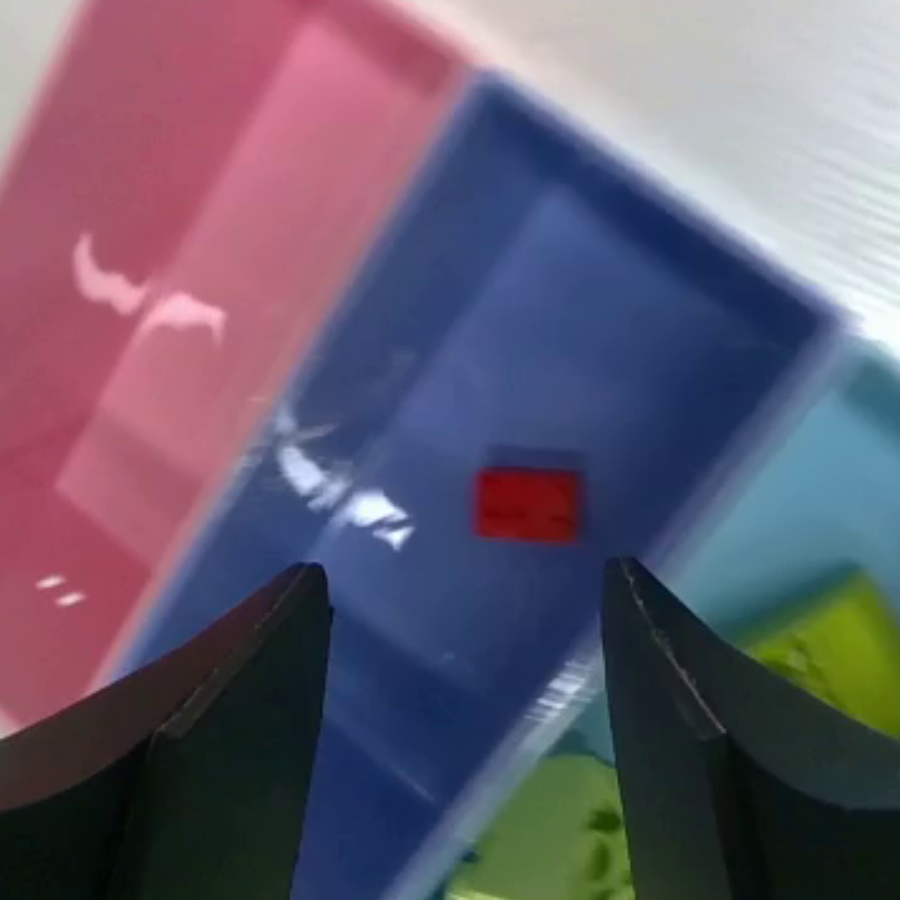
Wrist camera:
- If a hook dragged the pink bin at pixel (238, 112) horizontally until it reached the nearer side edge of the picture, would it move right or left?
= left
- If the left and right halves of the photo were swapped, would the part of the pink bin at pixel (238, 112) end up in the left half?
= no
